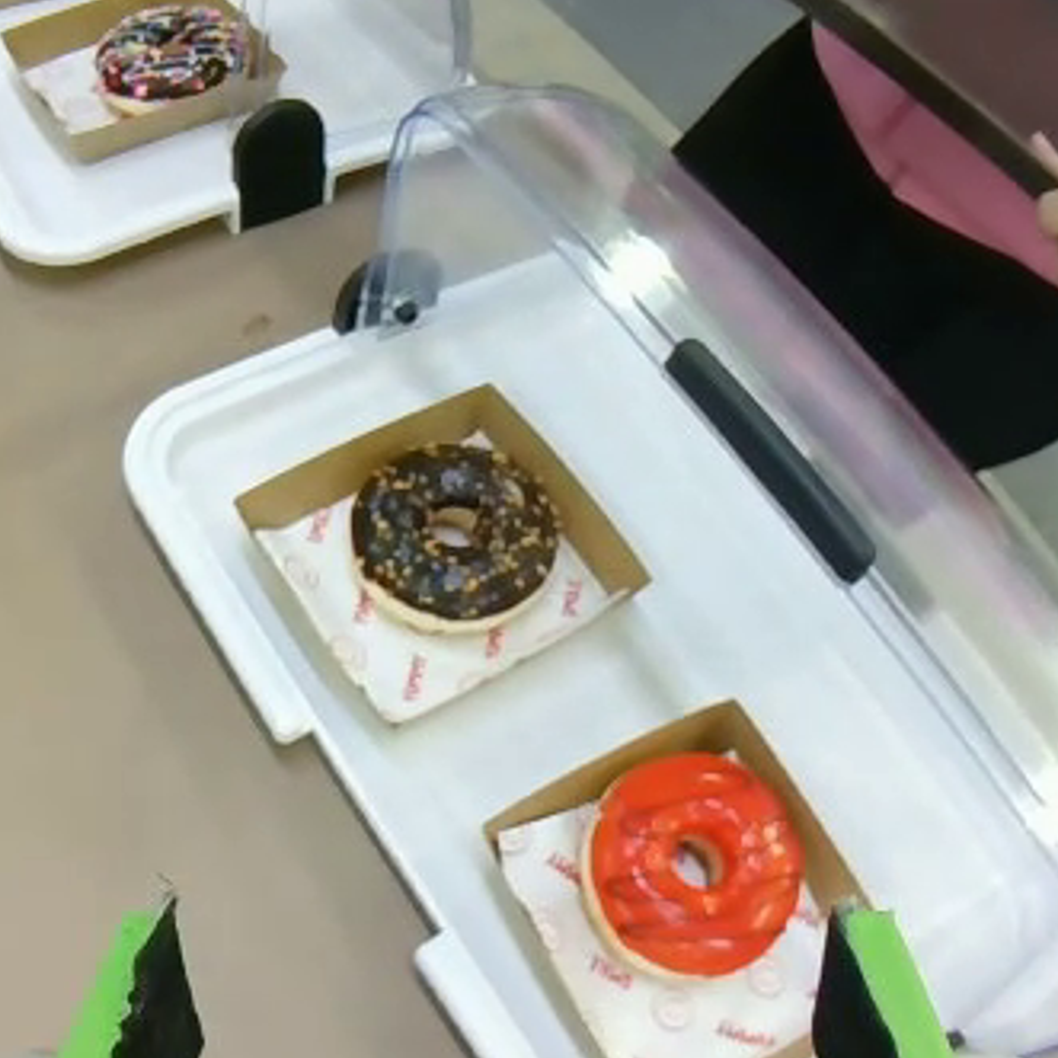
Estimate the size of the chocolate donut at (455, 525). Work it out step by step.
Real size ~ 9.0 cm
Opposite edges: (353, 538), (557, 538)
Size in the image = 557 - 353 = 204 px
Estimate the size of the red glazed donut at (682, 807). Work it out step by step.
Real size ~ 9.0 cm
Opposite edges: (692, 755), (692, 976)
Size in the image = 976 - 755 = 221 px
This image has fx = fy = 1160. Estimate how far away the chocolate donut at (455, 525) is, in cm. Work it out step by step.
Depth = focal length * real size / size in the image = 1160 * 9.0 / 204 = 51.2 cm
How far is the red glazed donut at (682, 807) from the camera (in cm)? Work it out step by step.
Depth = focal length * real size / size in the image = 1160 * 9.0 / 221 = 47.2 cm
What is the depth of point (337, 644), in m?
0.499
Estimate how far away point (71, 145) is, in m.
0.602
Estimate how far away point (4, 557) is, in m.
0.502
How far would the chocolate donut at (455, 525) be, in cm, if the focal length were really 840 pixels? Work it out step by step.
Depth = focal length * real size / size in the image = 840 * 9.0 / 204 = 37.1 cm
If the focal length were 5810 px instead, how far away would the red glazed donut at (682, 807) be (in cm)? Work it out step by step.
Depth = focal length * real size / size in the image = 5810 * 9.0 / 221 = 236.6 cm
